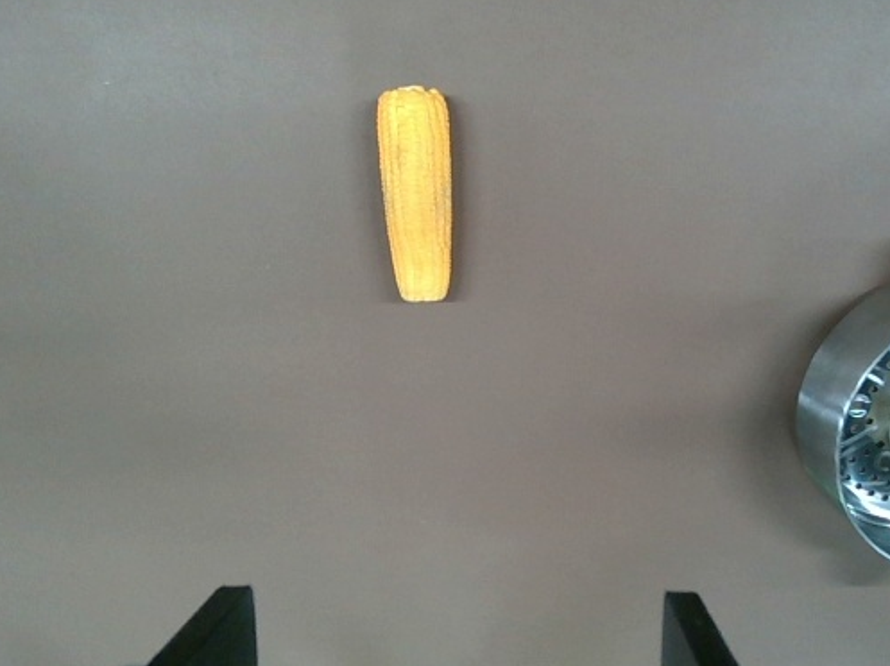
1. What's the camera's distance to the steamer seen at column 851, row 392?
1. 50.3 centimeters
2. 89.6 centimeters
1
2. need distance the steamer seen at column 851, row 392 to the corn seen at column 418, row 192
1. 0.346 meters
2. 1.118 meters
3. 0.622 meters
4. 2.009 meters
1
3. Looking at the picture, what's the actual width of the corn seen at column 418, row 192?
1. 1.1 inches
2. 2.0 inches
2
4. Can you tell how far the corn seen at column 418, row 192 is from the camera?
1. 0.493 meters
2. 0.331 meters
1
